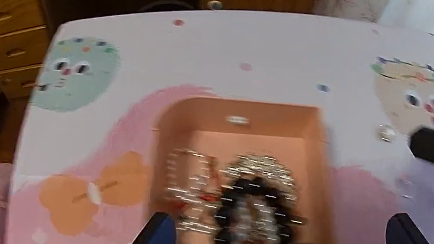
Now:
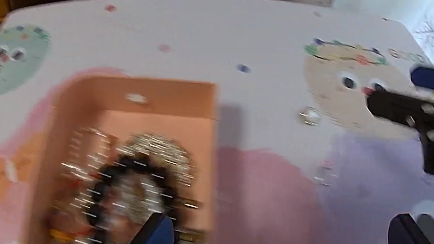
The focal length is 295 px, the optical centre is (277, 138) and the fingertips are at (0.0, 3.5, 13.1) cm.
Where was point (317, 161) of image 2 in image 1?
[397, 175]
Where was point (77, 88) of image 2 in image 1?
[176, 109]
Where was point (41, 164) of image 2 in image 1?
[151, 189]
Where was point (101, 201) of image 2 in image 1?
[227, 225]
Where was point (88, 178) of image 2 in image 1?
[196, 201]
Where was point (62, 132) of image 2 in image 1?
[161, 154]
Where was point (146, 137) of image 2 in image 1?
[250, 158]
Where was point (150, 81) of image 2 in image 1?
[256, 104]
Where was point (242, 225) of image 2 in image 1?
[343, 237]
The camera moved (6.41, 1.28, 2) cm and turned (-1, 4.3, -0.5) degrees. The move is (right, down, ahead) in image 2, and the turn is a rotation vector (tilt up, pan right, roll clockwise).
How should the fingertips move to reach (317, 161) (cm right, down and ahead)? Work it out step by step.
In image 1: (397, 175)
Lens distortion: too large to triangulate
Estimated depth ≈ 27.2 cm
Right of the camera = (x - centre x) · depth / focal length = (317 - 277) · 27.2 / 295 = 3.7 cm
Down from the camera = (y - centre y) · depth / focal length = (161 - 138) · 27.2 / 295 = 2.1 cm
From the fingertips = (right, down, depth) - fingertips = (3.7, 2.1, 27.2) - (0.0, 3.5, 13.1) = (3.7, -1.4, 14.1) cm
If I closed now, would that point be between the fingertips? no
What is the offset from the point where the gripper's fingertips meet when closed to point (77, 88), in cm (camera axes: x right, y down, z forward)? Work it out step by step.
In image 1: (176, 109)
Lens distortion: too large to triangulate
Estimated depth ≈ 19.1 cm
Right of the camera ≈ -15.9 cm
Down from the camera ≈ -4.0 cm
From the fingertips = (right, down, depth) - fingertips = (-15.9, -4.0, 19.1) - (0.0, 3.5, 13.1) = (-15.9, -7.5, 6.0) cm
If I closed now, would that point be between the fingertips? no
